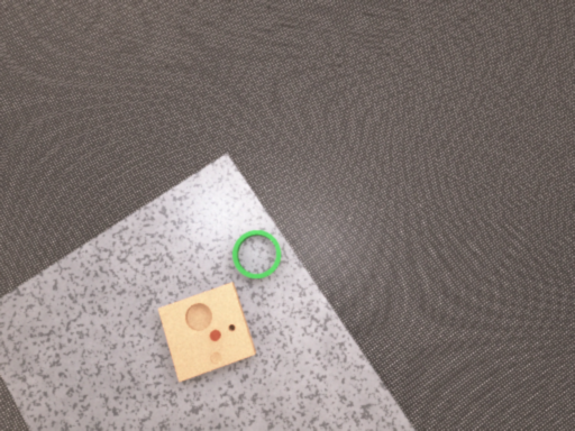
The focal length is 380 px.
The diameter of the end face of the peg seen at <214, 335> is 20 mm.
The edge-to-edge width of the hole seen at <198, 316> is 51 mm.
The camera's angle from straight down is 10°.
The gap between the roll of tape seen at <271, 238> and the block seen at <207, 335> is 24 mm.
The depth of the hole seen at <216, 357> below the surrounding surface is 6 mm.
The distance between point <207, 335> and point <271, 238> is 215 mm.
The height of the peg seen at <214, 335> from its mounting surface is 7 mm.
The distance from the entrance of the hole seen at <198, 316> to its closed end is 16 mm.
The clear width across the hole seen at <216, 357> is 21 mm.
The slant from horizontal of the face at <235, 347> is 0°.
